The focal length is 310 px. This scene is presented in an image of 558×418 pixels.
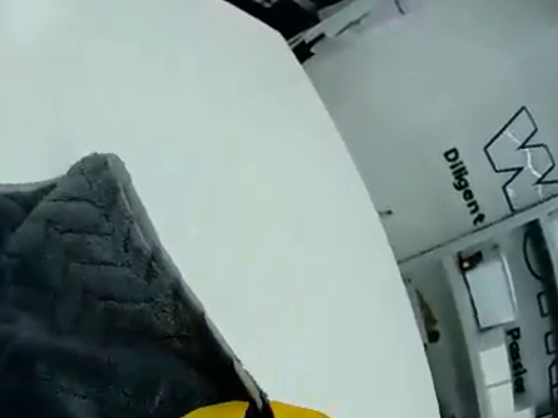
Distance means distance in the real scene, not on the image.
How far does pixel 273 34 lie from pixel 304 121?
301 millimetres

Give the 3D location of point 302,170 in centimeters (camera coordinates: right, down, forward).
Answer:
(3.1, -5.1, 41.2)

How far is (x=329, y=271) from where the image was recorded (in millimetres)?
350

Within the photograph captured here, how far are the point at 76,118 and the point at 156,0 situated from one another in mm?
293

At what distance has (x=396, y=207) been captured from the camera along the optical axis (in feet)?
7.063

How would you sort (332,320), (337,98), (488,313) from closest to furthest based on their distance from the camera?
1. (332,320)
2. (488,313)
3. (337,98)

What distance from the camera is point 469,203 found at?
6.075ft

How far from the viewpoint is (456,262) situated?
1488mm

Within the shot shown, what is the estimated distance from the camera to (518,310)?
5.257ft

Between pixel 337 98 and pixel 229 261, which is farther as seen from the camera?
pixel 337 98

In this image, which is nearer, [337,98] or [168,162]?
[168,162]

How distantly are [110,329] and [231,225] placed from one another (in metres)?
0.154

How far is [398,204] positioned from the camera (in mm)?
2144

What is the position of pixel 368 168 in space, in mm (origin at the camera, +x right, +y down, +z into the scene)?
(649, -304, 2234)

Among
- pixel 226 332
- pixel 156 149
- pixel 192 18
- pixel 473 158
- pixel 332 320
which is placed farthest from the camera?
pixel 473 158

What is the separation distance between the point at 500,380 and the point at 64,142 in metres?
1.973

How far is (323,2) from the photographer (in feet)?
6.343

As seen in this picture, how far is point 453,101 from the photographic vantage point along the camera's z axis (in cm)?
183.2

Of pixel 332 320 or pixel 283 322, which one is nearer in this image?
pixel 283 322

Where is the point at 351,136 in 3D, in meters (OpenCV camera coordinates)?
(0.538, -0.545, 2.250)

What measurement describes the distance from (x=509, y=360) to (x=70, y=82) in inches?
100.59

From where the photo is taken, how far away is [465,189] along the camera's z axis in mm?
1868

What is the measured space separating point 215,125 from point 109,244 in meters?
0.202
